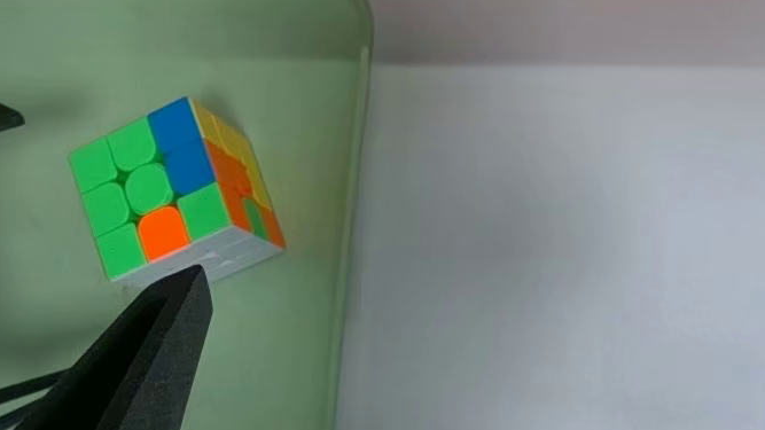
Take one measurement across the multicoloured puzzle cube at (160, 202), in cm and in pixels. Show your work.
Actual size ≈ 7.3 cm
Endpoints: (90, 228), (257, 167)
Size in the image = √((257 − 90)² + (228 − 167)²) = 178 px
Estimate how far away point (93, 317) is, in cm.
34.5
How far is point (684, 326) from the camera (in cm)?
30.0
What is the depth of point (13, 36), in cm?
36.6
